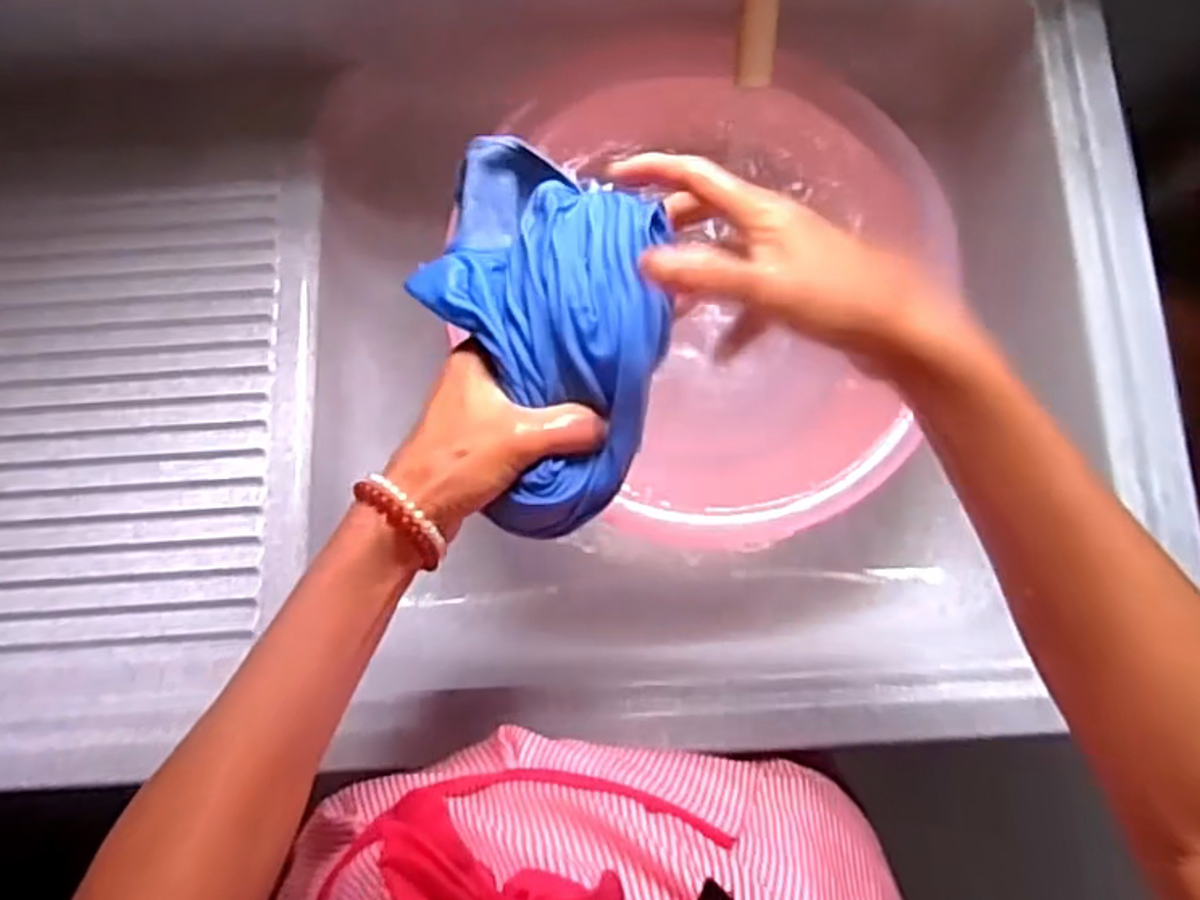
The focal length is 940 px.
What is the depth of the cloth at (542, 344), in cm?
41.9
